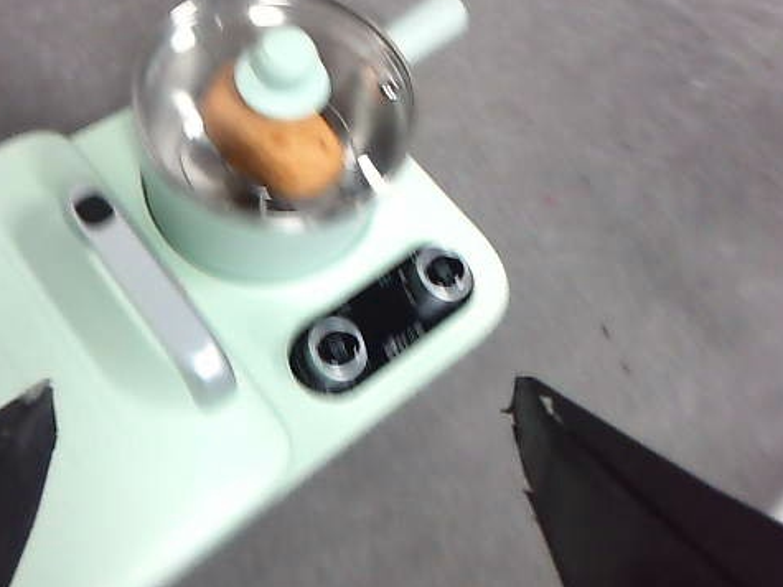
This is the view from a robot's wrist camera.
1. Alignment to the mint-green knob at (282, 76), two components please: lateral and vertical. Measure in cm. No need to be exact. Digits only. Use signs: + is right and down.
0, -1
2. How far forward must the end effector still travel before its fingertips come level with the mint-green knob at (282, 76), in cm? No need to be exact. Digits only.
27
